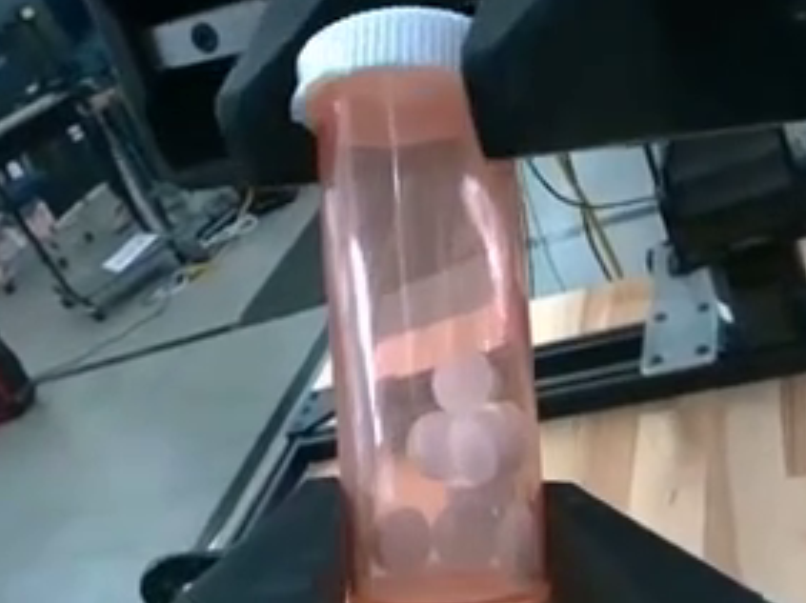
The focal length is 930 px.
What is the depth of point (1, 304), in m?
5.00
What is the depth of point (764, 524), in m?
0.49
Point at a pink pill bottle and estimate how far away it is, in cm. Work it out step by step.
Pixel: (430, 338)
Edges: (329, 326), (527, 302)
Apparent span = √((527 − 329)² + (326 − 302)²) = 199 px
Real span ≈ 2.2 cm
Distance from the camera = focal length × real span / apparent span = 930 × 2.2 / 199 = 10.3 cm
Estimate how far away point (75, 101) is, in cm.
423.1
